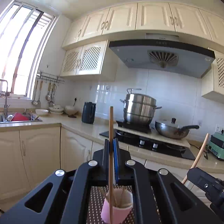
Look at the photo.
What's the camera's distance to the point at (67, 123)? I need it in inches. 39.0 inches
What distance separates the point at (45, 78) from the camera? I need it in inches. 46.7 inches
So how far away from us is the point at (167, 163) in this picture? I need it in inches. 20.4 inches
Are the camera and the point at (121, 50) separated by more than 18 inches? yes
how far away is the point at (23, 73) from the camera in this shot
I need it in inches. 37.4 inches
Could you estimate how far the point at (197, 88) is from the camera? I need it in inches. 34.0 inches
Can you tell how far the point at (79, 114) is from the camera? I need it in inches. 61.7 inches
